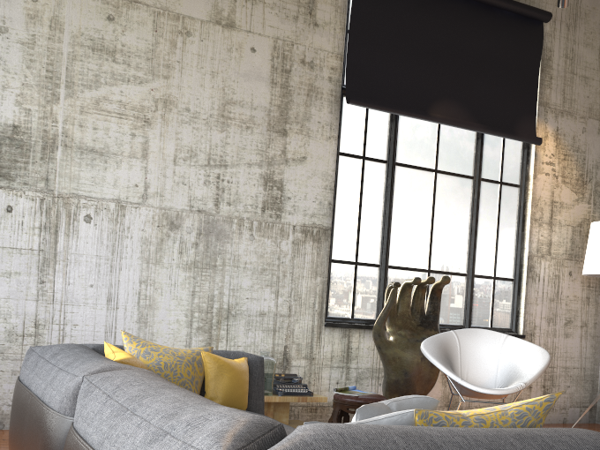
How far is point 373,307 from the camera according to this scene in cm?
771

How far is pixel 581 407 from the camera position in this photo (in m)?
8.86

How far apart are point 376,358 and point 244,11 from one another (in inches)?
136

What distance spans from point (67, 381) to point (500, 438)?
1.72 metres

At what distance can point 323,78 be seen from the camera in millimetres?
7455

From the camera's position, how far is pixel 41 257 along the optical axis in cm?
614

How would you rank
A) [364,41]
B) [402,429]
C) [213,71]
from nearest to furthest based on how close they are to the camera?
1. [402,429]
2. [213,71]
3. [364,41]

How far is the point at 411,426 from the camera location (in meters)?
1.90

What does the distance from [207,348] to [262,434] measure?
7.88 feet

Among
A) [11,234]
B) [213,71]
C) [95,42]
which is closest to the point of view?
[11,234]

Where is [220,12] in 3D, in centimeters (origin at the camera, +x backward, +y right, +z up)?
(-699, -69, 184)

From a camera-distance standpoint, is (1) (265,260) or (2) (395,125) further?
(2) (395,125)

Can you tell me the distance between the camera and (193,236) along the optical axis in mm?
6750

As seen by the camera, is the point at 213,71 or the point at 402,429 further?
the point at 213,71

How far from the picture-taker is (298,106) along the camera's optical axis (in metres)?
7.31

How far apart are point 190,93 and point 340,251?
206cm

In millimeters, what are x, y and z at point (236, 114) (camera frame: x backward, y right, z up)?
(-7009, -556, 971)

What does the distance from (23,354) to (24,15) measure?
2622 mm

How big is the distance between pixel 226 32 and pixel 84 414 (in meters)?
5.05

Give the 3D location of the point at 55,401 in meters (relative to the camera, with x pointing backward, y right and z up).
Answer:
(-2.93, -0.93, -0.67)

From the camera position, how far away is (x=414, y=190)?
802 cm

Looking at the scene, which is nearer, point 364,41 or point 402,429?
point 402,429

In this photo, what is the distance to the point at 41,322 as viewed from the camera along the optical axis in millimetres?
6101
